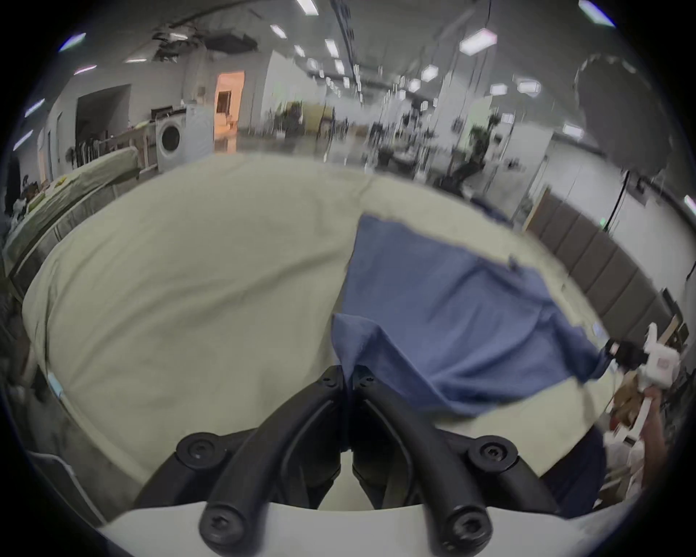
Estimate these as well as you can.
> Distance from the spot at pixel (447,118) to the spot at pixel (473,410), in centimetres? Use a full sentence.
The 3D distance between the spot at pixel (473,410) and the spot at pixel (447,118) comes to 671.4 centimetres.
> Where along the depth axis is the spot at pixel (447,118), counting from the camera, in centimetres? Use a full sentence.
The camera sees the spot at pixel (447,118) at a depth of 418.0 centimetres.
> Verify: the spot at pixel (441,121) has smaller depth from the camera than the spot at pixel (473,410). True or false?
false
> Need to know if the spot at pixel (318,134) is further from the camera than the spot at pixel (276,253). True or false?
true
> The spot at pixel (304,305) or the spot at pixel (277,266), which one's closer? Use a full sentence.
Between the spot at pixel (277,266) and the spot at pixel (304,305), the one closer to the camera is the spot at pixel (304,305).
